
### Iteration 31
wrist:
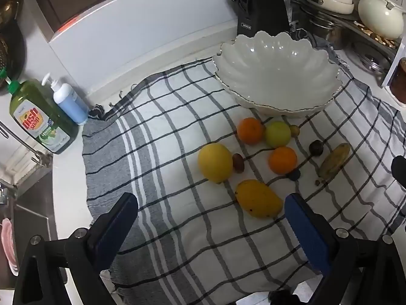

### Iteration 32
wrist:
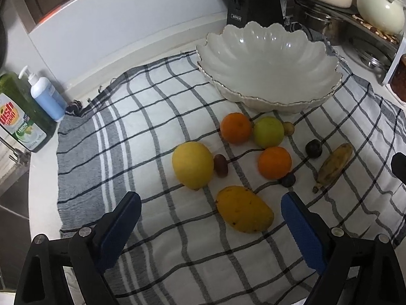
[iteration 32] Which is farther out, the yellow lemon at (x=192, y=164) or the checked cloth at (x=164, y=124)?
checked cloth


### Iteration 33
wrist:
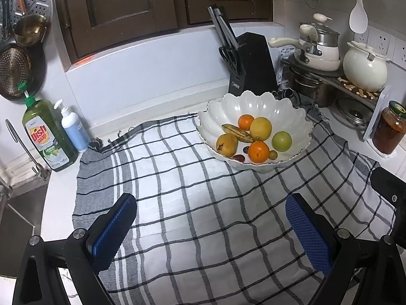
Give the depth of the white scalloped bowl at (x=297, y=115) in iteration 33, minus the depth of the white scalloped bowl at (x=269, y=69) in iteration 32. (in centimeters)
8.5

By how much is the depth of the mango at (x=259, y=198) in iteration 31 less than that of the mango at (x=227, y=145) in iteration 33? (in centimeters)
15.5

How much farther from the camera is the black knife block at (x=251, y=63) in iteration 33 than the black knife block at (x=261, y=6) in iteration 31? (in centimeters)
13.0

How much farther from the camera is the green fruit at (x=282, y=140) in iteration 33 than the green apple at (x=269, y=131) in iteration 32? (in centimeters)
15.7

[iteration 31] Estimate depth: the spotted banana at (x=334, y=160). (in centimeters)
26.8

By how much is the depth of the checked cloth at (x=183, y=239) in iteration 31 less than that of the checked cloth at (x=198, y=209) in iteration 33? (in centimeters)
8.3

